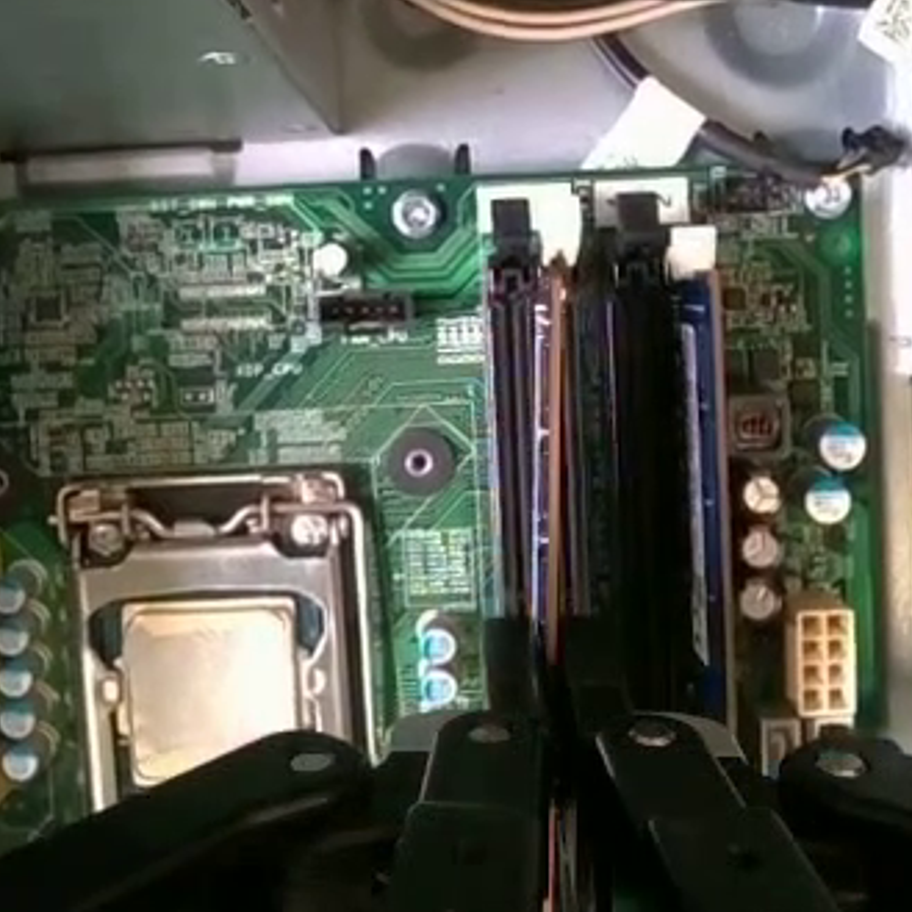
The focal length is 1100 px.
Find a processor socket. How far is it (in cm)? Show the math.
Location: (223, 614)
Opposite edges: (84, 646), (364, 611)
Size in the image = sqrt((364 - 84)**2 + (646 - 611)**2) = 282 px
Actual size ~ 4.9 cm
Depth = focal length * actual size / size in the image = 1100 * 4.9 / 282 = 19.1 cm
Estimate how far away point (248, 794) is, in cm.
9.8
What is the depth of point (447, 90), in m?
0.200
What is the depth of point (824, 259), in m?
0.194
